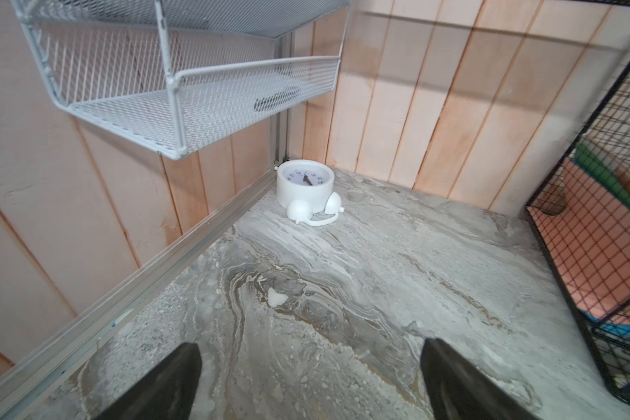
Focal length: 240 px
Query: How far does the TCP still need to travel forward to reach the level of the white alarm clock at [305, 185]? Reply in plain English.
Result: To be level with the white alarm clock at [305, 185], the gripper must still advance 0.245 m.
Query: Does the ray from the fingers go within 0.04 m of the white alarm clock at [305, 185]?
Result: yes
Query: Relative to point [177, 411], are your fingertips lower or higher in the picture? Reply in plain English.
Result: The fingertips are higher in the picture.
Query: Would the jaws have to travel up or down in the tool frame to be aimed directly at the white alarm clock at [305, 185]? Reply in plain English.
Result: For pointing at the white alarm clock at [305, 185], the required vertical shift in the end effector's frame is down.
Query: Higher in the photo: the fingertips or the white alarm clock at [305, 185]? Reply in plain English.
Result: The white alarm clock at [305, 185] is higher in the photo.
